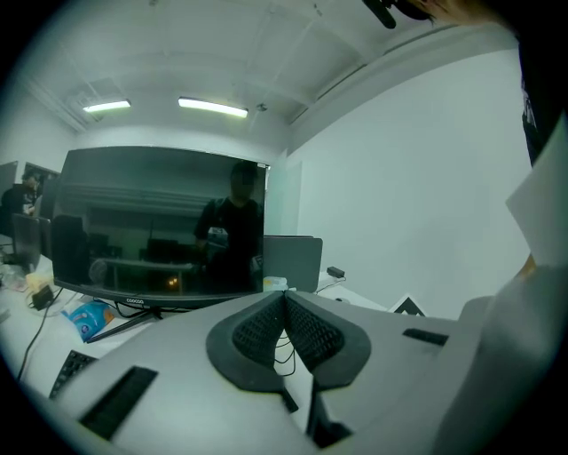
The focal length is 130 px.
Along the viewing direction, how far away is the point at column 344, row 168 (feet)? A rough figure will do.
6
Along the viewing direction, how far away is the point at column 350, row 184 (feet)? A rough figure will do.
5
Along the viewing direction, how far away is the point at column 260, row 120 (feet)? A rough figure will do.
10
Along the viewing direction, how far away is the point at column 382, row 290 (feet)? A rough figure will do.
4
Along the viewing direction, how far away is the point at column 374, row 125 (feet)? A rough figure will do.
4
Along the viewing direction, how far away is the point at column 244, row 124 (feet)? A rough figure will do.
10
Could you work out the distance between the point at column 260, row 120 and the point at column 374, row 125 (feet)? A rough figure will do.
10
